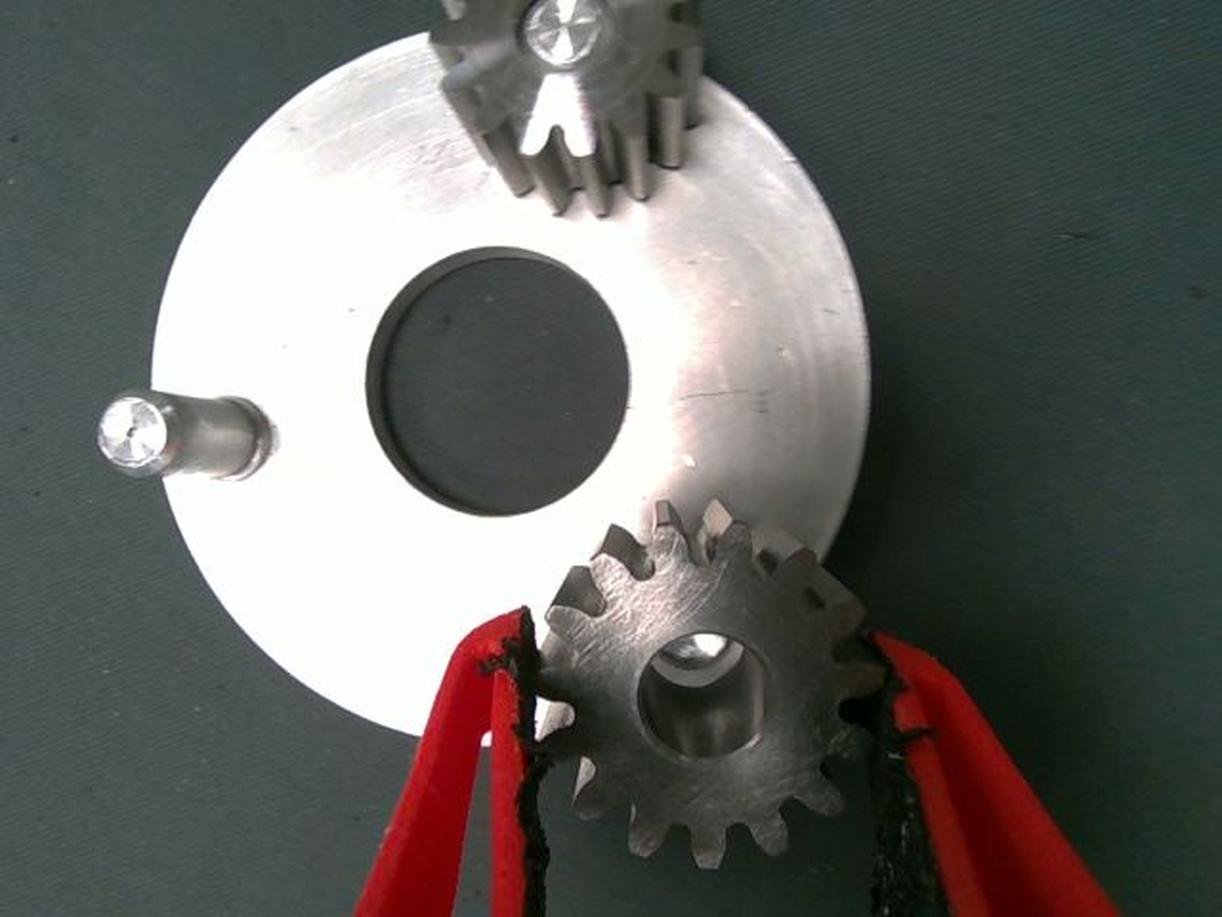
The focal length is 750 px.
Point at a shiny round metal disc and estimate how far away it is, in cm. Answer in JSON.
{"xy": [358, 577], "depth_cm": 13.8}
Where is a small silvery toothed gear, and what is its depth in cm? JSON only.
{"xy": [569, 90], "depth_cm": 10.5}
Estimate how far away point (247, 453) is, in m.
0.133
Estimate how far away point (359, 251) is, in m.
0.137
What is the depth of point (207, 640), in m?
0.145
